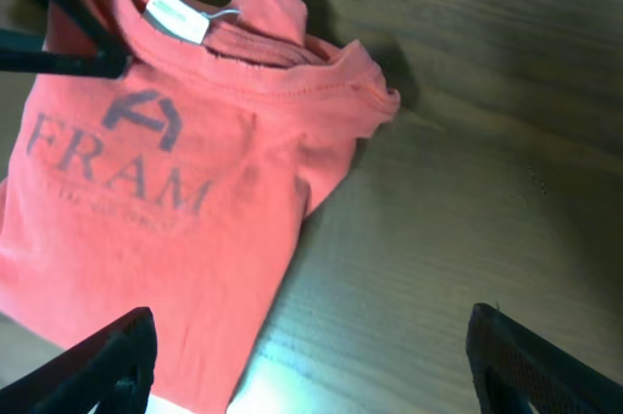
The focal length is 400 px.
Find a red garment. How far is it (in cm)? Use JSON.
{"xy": [178, 162], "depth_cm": 23.4}
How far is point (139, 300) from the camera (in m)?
0.243
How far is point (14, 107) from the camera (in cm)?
27.2
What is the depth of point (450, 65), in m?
0.253
